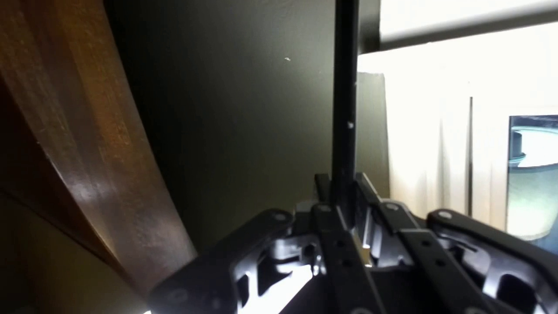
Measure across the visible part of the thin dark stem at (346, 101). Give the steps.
Actual size ≈ 1.1 cm
Edge pixels: (333, 101), (356, 102)
Size in the image = √((356 − 333)² + (102 − 101)²) = 23 px
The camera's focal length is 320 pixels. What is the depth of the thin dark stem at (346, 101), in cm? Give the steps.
Depth = focal length × actual size ÷ size in the image = 320 × 1.1 ÷ 23 = 15.3 cm
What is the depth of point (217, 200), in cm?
71.4
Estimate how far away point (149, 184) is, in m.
0.38
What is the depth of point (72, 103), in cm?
31.3
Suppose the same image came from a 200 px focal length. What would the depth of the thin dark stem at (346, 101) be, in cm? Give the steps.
Depth = focal length × actual size ÷ size in the image = 200 × 1.1 ÷ 23 = 9.6 cm
